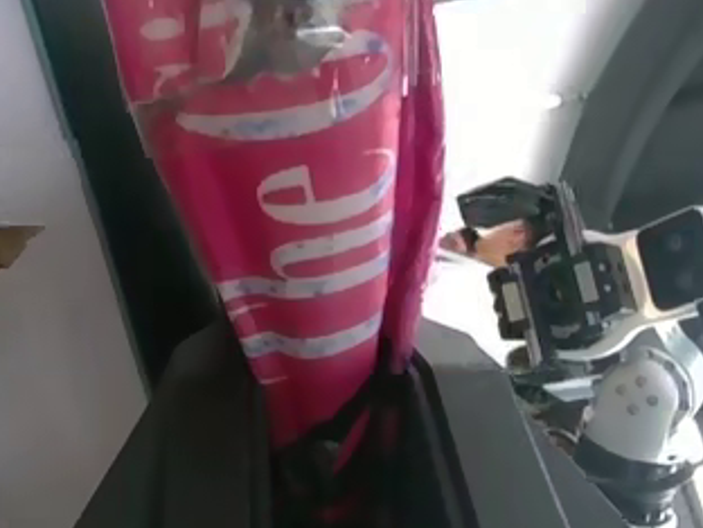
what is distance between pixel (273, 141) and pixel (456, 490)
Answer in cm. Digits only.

2.9

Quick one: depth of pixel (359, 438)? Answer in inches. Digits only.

3.0

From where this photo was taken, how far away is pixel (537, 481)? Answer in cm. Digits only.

6.9

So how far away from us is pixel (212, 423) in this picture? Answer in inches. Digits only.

2.7

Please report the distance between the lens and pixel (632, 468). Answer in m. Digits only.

0.415

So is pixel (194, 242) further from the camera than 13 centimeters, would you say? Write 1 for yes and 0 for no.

0

